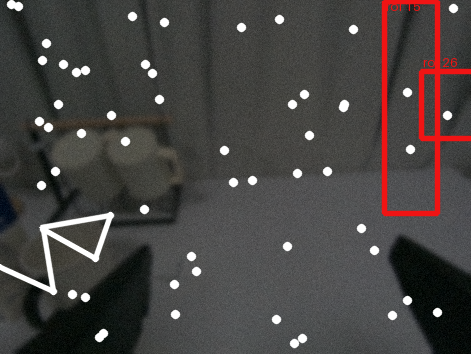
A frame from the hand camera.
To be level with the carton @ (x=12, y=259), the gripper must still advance 6.8 inches.
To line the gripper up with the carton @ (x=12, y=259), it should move 10.7 inches to the left and 7.2 inches down.
